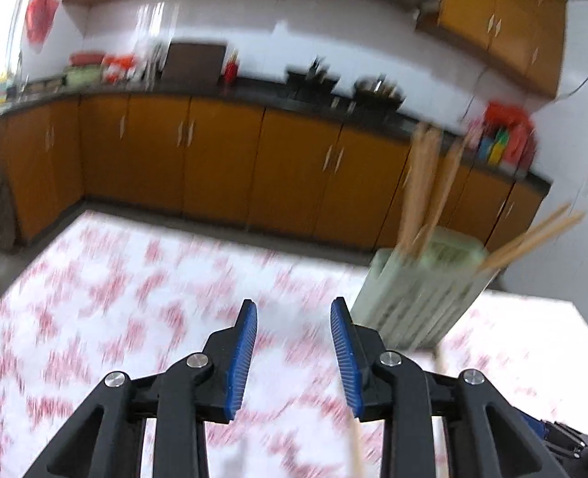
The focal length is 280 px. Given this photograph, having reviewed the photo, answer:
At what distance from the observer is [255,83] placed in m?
1.590

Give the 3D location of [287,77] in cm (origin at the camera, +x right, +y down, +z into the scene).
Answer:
(-3.7, -87.2, 134.5)

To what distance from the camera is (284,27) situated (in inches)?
55.59

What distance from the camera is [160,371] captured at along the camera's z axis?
228 millimetres

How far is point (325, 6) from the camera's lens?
4.344 ft

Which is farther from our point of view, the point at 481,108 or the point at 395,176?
the point at 481,108

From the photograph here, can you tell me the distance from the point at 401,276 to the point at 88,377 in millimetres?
309

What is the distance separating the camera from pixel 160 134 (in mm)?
1259

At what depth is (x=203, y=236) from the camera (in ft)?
4.782

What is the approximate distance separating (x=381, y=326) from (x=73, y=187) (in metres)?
1.807

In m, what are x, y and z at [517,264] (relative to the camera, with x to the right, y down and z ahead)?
(1.628, 0.191, 1.569)

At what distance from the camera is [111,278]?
1.001 feet

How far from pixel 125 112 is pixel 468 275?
158.3 centimetres

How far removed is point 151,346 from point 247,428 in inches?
5.02

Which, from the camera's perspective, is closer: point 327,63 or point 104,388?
point 104,388

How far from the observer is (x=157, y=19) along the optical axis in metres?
1.338

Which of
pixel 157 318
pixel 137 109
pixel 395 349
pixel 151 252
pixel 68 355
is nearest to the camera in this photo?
pixel 68 355

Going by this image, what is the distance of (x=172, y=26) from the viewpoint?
1.379 metres

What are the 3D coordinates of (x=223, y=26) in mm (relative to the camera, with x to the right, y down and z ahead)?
(-461, -1383, 1403)

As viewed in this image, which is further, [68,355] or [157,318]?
[157,318]

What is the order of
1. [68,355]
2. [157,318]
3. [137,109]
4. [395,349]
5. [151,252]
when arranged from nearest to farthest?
1. [68,355]
2. [157,318]
3. [395,349]
4. [151,252]
5. [137,109]

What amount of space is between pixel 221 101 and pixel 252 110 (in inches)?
6.21

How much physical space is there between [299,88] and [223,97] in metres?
0.427
